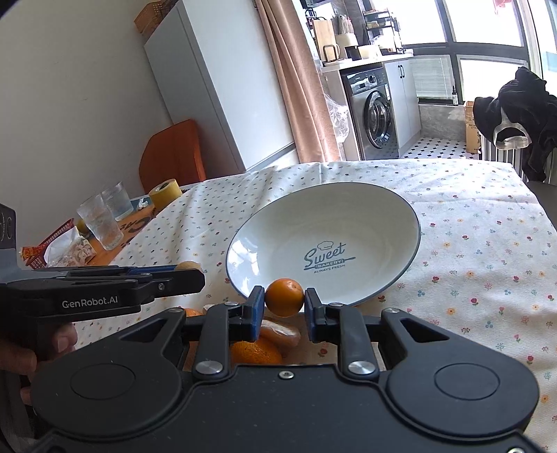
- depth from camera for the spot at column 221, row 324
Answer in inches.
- It's roughly 3.1 inches from the lens.
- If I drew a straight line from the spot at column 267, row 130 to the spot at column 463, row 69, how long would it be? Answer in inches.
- Close to 86.6 inches.
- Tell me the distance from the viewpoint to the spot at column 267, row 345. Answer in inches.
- 7.1 inches or so.
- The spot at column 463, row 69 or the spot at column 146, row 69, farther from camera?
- the spot at column 463, row 69
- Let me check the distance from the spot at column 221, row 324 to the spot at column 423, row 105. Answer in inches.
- Approximately 113.6 inches.
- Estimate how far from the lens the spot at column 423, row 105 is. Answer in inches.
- About 86.4 inches.
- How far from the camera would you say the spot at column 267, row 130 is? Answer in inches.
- Somewhere near 44.5 inches.
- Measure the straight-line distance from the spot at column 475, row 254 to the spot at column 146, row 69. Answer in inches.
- Roughly 63.1 inches in a straight line.
